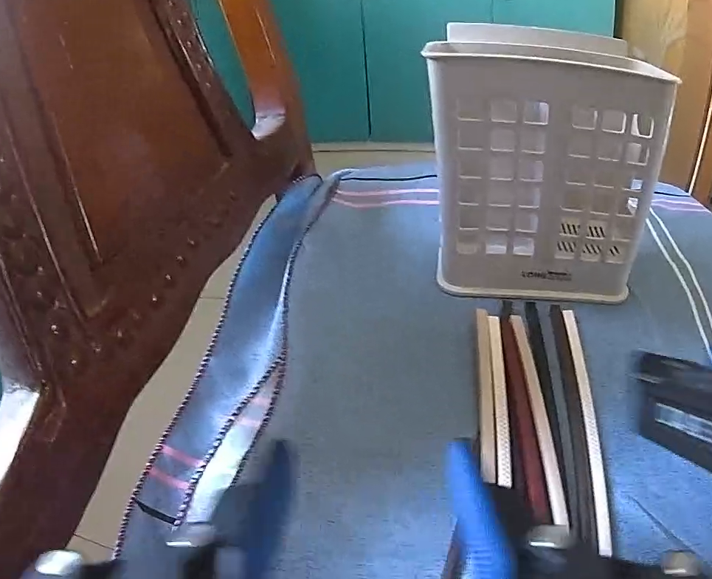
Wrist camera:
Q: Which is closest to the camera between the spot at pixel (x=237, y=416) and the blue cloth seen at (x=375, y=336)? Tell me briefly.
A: Pretty sure it's the spot at pixel (x=237, y=416).
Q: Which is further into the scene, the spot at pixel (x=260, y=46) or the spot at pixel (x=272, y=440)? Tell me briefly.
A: the spot at pixel (x=260, y=46)
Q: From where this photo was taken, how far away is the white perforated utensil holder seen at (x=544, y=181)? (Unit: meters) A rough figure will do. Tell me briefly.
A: Estimated at 0.25 m.
